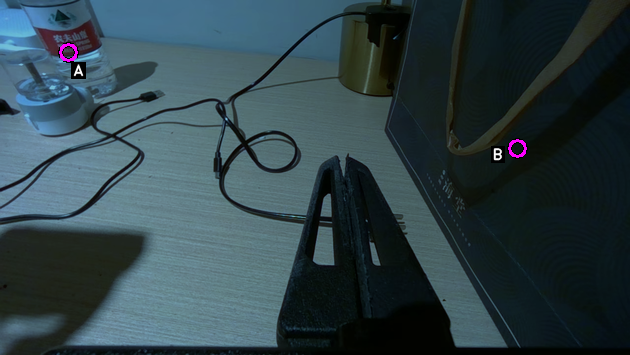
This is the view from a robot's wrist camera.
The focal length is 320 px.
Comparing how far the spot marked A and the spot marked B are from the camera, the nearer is the spot marked B.
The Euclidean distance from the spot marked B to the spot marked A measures fifty-one centimetres.
